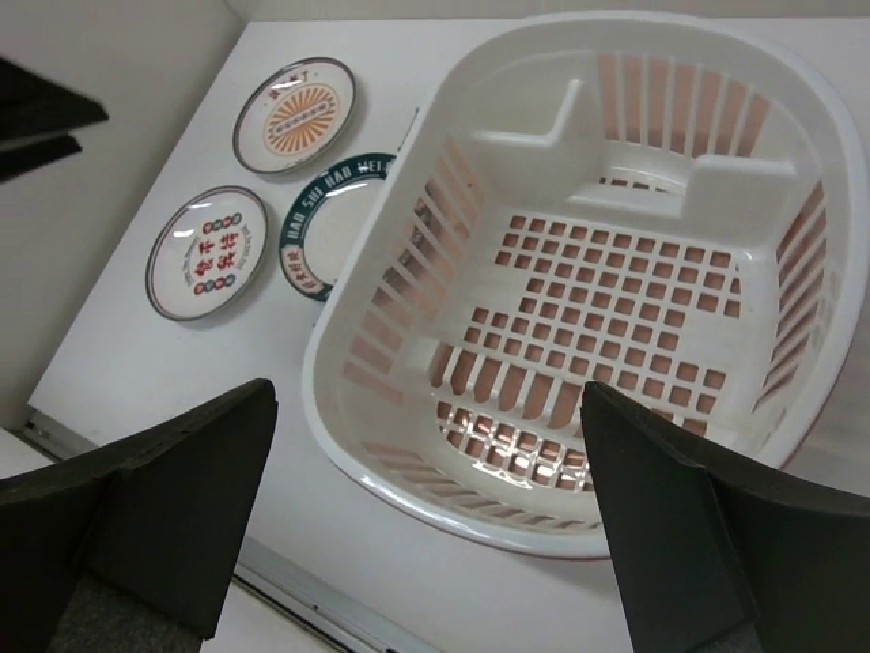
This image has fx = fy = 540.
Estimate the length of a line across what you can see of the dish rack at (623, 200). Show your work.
True size ~ 32.8 cm
Edge pixels: (389, 179), (827, 394)
Apparent size = sqrt((827 - 389)**2 + (394 - 179)**2) = 488 px
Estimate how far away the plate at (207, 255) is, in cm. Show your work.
True size ~ 19.8 cm
Edge pixels: (163, 315), (251, 192)
Apparent size = sqrt((251 - 163)**2 + (315 - 192)**2) = 151 px
Distance from the camera = focal length * true size / apparent size = 540 * 19.8 / 151 = 70.8 cm
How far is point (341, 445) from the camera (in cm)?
36.5
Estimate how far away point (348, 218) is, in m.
0.648
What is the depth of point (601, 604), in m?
0.418
